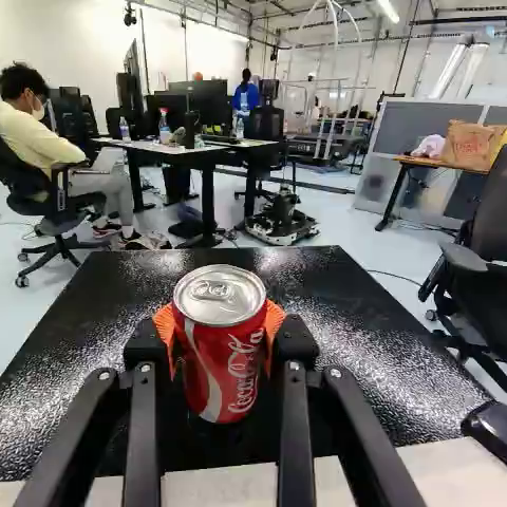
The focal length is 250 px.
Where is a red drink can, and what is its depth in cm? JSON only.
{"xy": [226, 363], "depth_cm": 14.7}
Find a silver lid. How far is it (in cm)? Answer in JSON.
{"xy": [209, 293], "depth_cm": 15.0}
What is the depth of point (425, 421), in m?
0.207
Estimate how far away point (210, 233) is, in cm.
225.2
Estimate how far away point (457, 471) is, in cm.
17.4
